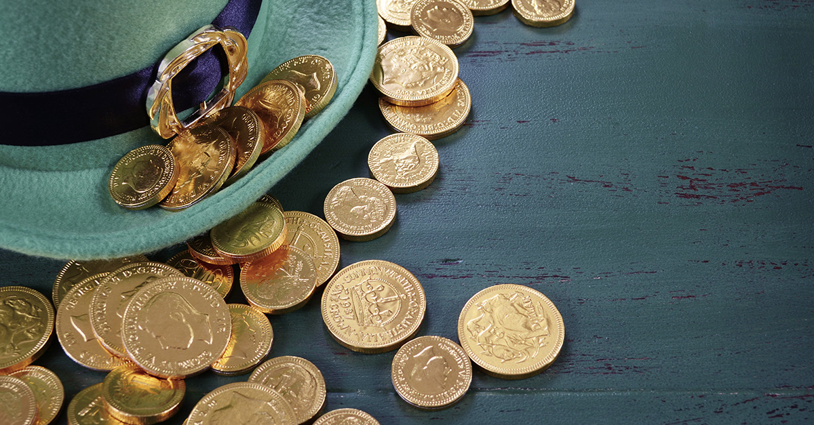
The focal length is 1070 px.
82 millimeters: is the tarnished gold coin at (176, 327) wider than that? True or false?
False.
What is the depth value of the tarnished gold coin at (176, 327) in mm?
I'd say 376 millimeters.
